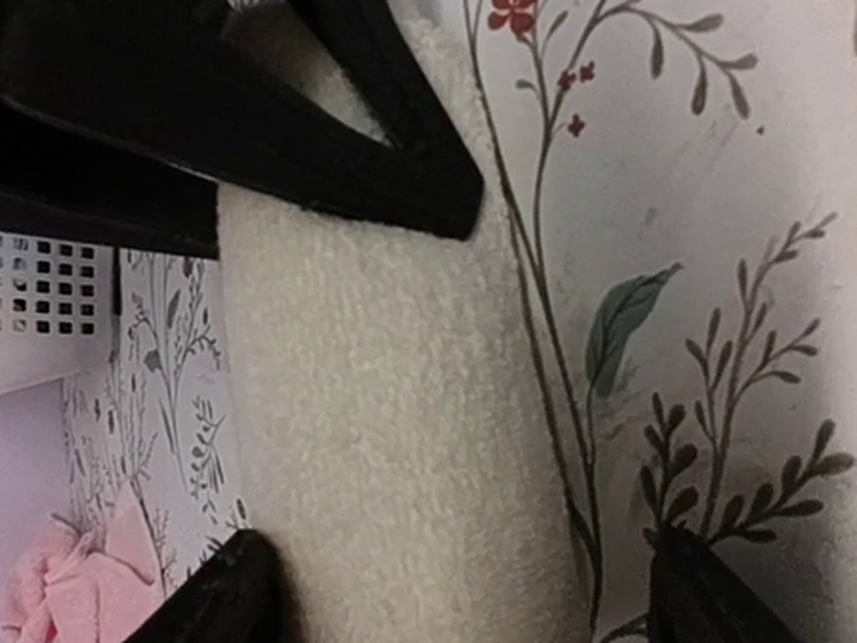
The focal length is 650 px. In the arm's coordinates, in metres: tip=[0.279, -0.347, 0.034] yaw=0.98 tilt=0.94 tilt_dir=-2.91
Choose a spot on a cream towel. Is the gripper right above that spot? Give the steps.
Cream towel: at (390, 418)
Spot straight below the gripper: (464, 564)
Gap right in the image ≈ -0.002 m
Gap up in the image ≈ 0.025 m
Image right, in the arm's axes = (cos(yaw), sin(yaw)) = (cos(0.98), sin(0.98)) = (0.557, 0.830)
Image up, in the arm's axes = (-sin(yaw), cos(yaw)) = (-0.830, 0.557)
Move = gap right × image right + gap up × image up = -0.002 × (0.557, 0.830) + 0.025 × (-0.830, 0.557) = (-0.022, 0.012) m
Goal = tip + move = (0.279, -0.347) + (-0.022, 0.012) = (0.257, -0.335) m
Distance to move = √((-0.022)² + 0.012²) = 0.025 m
Lined up (within 0.02 m)? 0.025 ≥ 0.02, so no
